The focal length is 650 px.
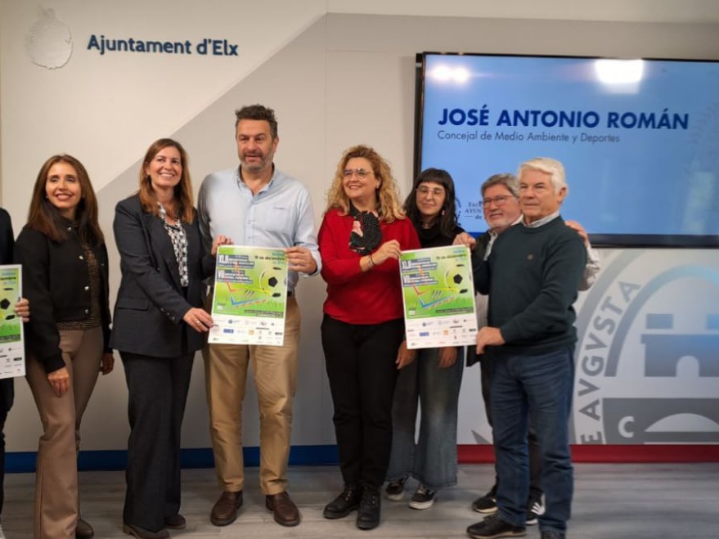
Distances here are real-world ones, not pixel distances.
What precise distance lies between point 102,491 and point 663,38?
13.5 ft

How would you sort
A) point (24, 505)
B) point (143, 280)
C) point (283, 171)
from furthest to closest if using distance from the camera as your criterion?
point (283, 171) > point (24, 505) > point (143, 280)

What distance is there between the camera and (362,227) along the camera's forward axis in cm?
290

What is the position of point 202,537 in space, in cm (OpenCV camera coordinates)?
(-70, 119, 285)

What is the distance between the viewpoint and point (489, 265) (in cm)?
290

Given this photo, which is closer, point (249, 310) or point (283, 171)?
point (249, 310)

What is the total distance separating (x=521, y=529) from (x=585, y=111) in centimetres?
236

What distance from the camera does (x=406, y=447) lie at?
3.27 m

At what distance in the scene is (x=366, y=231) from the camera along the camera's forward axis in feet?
9.46

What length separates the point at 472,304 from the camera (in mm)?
2837

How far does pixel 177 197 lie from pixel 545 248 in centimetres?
156

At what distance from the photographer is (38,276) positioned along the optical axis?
8.10 feet

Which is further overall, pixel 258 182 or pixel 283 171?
pixel 283 171

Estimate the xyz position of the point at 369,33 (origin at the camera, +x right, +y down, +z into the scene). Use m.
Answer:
(0.06, -1.36, 3.74)

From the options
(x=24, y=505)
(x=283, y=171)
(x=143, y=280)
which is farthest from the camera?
(x=283, y=171)

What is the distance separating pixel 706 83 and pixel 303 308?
2716mm

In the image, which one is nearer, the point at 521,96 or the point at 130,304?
the point at 130,304

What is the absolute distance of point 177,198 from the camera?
281 centimetres

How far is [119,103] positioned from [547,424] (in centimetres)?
279

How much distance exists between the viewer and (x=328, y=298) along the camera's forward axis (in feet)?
10.1

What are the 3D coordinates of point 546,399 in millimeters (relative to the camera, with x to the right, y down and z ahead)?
(755, 525, 2655)

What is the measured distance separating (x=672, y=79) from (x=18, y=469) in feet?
14.5

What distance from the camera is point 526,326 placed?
260 centimetres
